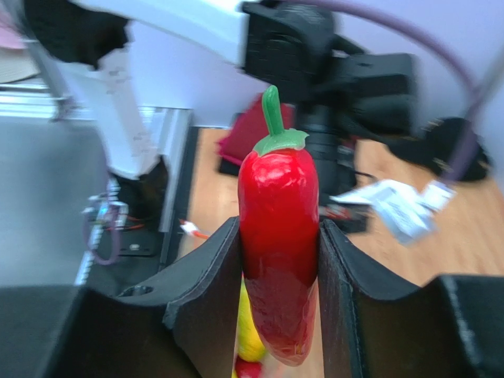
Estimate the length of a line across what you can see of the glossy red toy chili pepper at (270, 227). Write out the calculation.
Physical size ≈ 3.1 cm
Endpoints: (238, 228), (318, 226)
Apparent size = sqrt((318 - 238)^2 + (228 - 226)^2) = 80 px
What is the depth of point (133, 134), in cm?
48.1
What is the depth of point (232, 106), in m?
0.87
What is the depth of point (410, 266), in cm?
64.5
